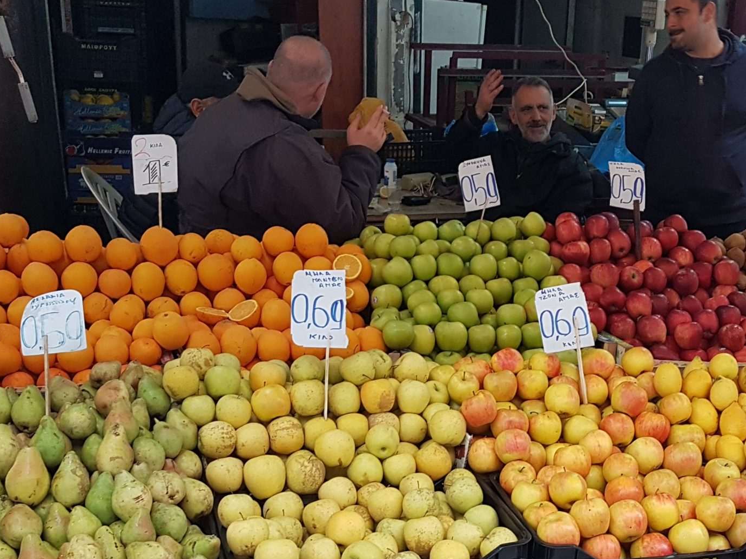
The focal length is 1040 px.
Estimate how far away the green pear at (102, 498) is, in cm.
178.0
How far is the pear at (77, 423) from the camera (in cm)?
194.5
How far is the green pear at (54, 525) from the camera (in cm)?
174.5
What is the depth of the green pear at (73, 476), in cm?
201.0
